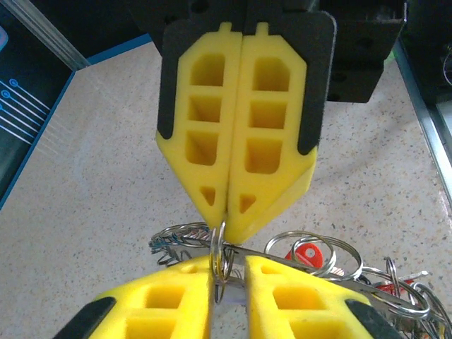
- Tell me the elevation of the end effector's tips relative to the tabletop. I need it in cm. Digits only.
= 18.5
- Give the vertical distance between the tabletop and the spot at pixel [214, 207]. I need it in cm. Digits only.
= 20.5
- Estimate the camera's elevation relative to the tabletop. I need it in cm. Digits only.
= 27.4
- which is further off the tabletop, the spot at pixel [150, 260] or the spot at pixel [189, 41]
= spot at pixel [189, 41]
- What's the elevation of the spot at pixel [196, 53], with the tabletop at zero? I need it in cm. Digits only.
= 23.1
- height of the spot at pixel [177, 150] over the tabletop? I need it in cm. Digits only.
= 21.6
